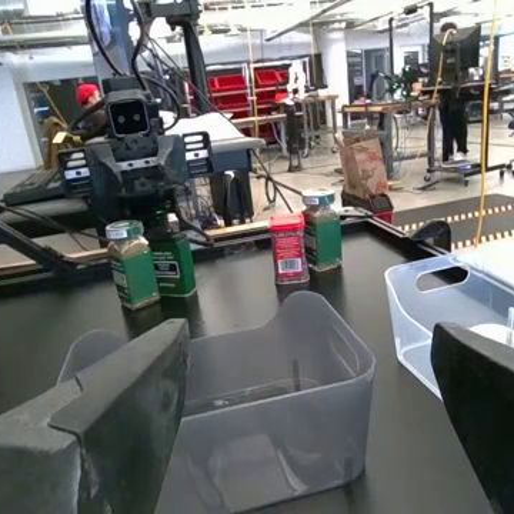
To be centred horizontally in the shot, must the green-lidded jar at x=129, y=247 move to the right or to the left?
right
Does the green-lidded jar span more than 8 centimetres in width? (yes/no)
no
